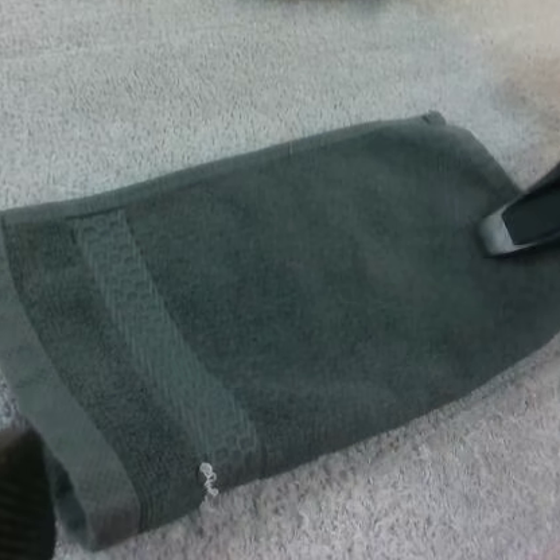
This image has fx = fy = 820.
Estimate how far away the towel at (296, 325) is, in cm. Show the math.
Physical span ≈ 14.6 cm
Opposite edges: (227, 160), (347, 445)
Span in the image = √((347 − 227)² + (445 − 160)²) = 309 px
Depth = focal length × physical span ÷ span in the image = 820 × 14.6 ÷ 309 = 38.7 cm
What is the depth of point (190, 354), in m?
0.342
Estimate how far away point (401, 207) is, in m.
0.429
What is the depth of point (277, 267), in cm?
38.0
